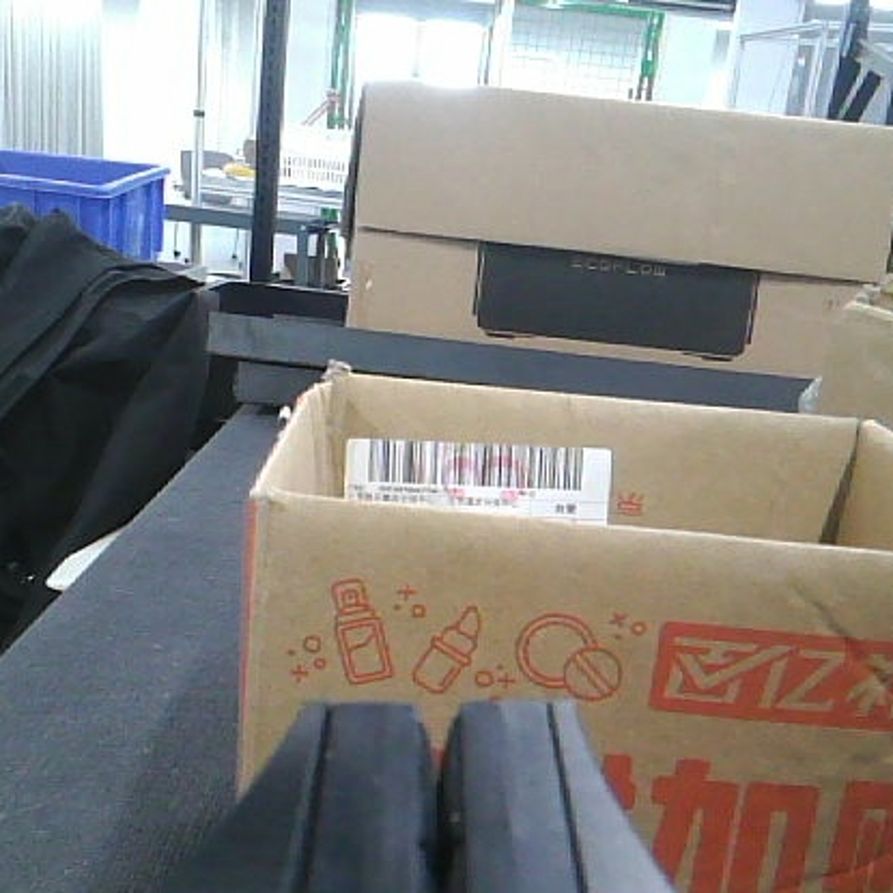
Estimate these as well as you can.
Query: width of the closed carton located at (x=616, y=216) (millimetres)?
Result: 209 millimetres
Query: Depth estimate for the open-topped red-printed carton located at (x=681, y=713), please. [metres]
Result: 0.247 metres
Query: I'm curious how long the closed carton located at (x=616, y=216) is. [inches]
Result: 18.1 inches
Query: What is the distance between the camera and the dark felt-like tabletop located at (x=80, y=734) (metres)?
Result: 0.421 metres
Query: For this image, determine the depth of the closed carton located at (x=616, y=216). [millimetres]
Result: 894 millimetres
